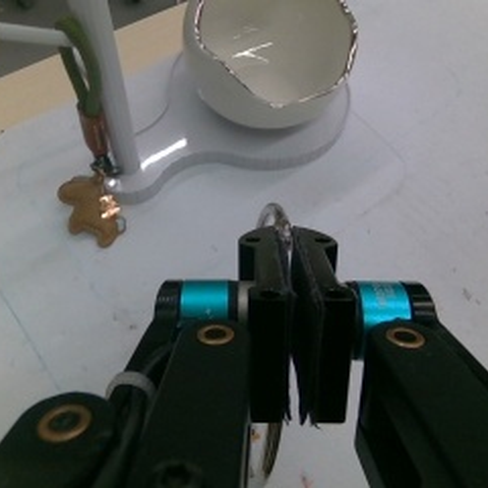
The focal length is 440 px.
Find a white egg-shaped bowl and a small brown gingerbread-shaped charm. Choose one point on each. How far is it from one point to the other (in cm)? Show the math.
White egg-shaped bowl: at (267, 47), depth: about 38.5 cm
Small brown gingerbread-shaped charm: at (96, 218), depth: about 33.4 cm
Offset across the image: about 20.2 cm
Depth offset = 38.5 - 33.4 = 5.1 cm
Distance = sqrt(offset across the image^2 + depth offset^2) = sqrt(20.2^2 + 5.1^2) = 20.8 cm
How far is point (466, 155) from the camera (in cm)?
40.7
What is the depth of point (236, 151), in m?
0.369
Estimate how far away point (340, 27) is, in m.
0.347
